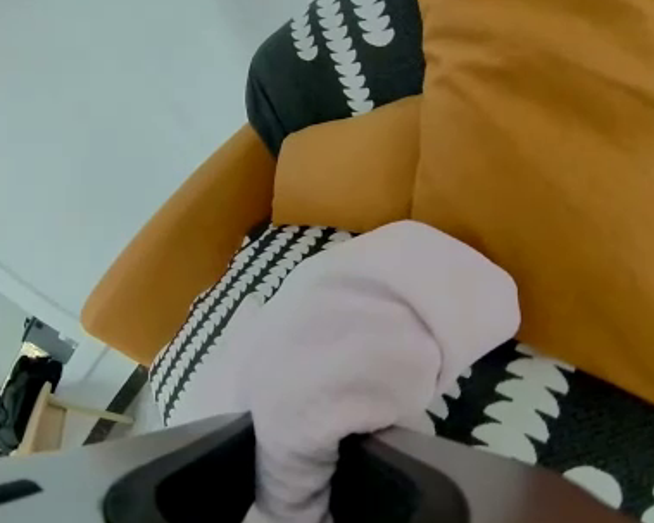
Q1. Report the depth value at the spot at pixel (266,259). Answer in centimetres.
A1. 43.2

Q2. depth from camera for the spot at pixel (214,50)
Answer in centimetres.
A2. 62.4

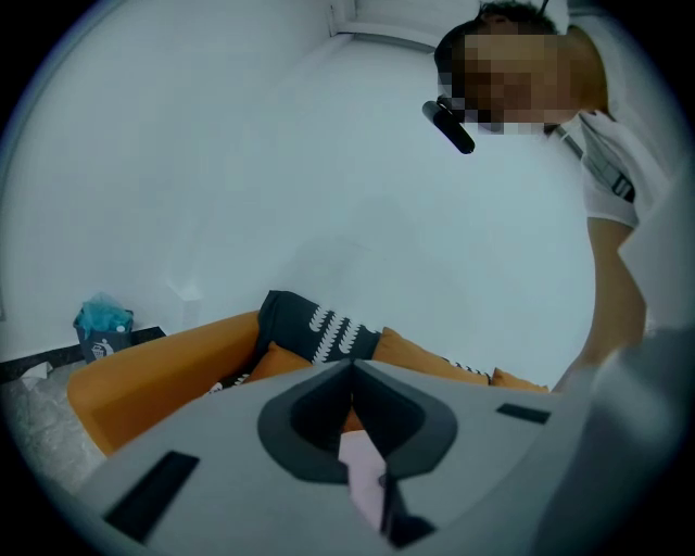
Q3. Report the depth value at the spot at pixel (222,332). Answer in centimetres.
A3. 38.5

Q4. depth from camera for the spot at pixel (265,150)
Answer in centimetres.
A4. 66.1

